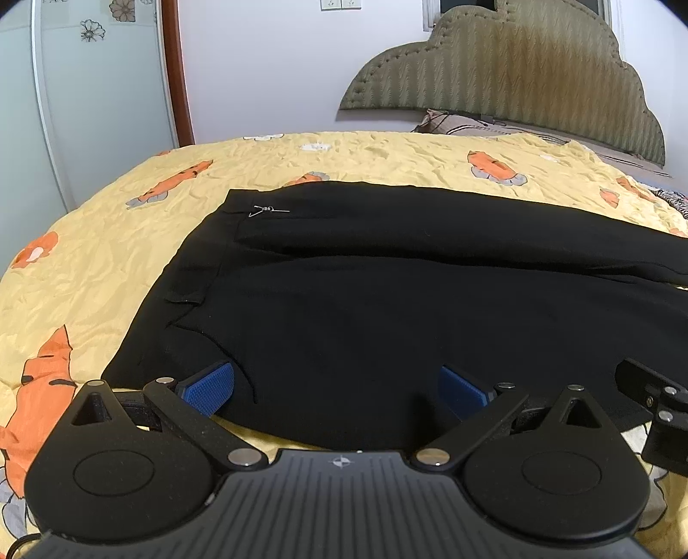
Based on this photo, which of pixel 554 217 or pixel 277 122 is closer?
pixel 554 217

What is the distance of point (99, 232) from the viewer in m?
0.359

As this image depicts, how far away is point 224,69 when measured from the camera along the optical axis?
3.772ft

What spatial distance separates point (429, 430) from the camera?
0.504 feet

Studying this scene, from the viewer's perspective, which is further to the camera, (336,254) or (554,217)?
(554,217)

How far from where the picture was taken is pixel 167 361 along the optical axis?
18.3 centimetres

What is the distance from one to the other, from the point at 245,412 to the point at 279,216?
0.777ft

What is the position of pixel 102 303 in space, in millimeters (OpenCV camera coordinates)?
(-227, 15, 245)

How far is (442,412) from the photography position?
16.3cm

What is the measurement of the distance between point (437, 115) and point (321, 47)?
58.7 cm

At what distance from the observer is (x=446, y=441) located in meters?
0.066

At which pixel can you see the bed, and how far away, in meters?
(107, 240), 0.339 meters

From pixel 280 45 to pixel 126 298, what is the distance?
1.368 meters

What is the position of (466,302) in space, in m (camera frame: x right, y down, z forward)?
(0.096, 0.011, 0.232)

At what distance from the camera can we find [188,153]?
2.200ft

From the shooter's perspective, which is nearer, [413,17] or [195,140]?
[413,17]

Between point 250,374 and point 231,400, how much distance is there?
0.073 feet

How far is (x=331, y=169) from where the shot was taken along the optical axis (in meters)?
0.489
